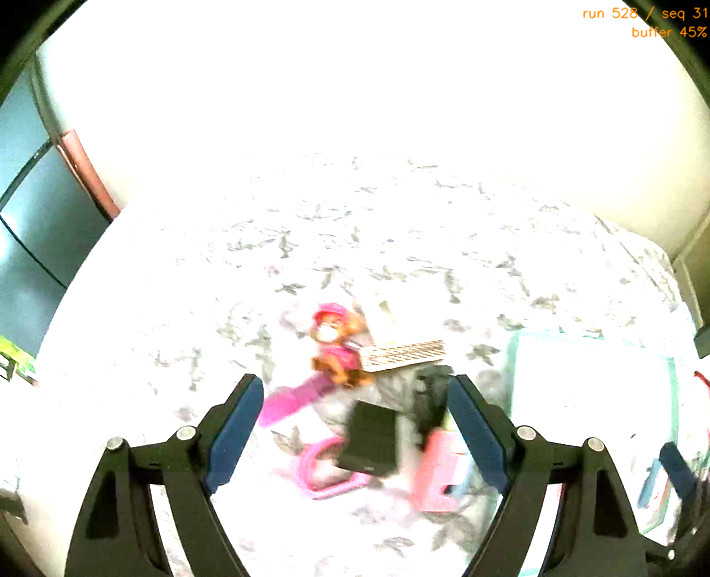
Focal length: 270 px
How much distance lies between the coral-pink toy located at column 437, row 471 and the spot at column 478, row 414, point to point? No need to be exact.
The estimated distance from the spot at column 478, row 414 to the coral-pink toy located at column 437, row 471 is 13 centimeters.

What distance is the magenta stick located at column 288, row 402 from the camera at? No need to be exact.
From where the picture was taken, the magenta stick located at column 288, row 402 is about 23 centimeters away.

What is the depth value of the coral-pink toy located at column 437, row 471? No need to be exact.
The picture puts the coral-pink toy located at column 437, row 471 at a depth of 17 centimeters.

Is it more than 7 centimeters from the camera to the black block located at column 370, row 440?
yes

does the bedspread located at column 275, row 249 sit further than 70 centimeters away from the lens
no

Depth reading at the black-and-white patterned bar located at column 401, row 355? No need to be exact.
In camera coordinates, the black-and-white patterned bar located at column 401, row 355 has a depth of 23 centimeters.

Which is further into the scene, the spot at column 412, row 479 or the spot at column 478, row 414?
Out of the spot at column 412, row 479 and the spot at column 478, row 414, the one further from the camera is the spot at column 412, row 479.

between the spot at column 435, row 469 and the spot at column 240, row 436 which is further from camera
Of the spot at column 435, row 469 and the spot at column 240, row 436, the more remote from the camera is the spot at column 435, row 469.

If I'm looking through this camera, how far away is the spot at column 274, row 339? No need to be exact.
Relative to the camera, the spot at column 274, row 339 sits at a depth of 27 centimeters.

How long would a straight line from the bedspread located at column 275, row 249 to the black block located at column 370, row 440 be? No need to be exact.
From the bedspread located at column 275, row 249 to the black block located at column 370, row 440 it is 26 centimeters.

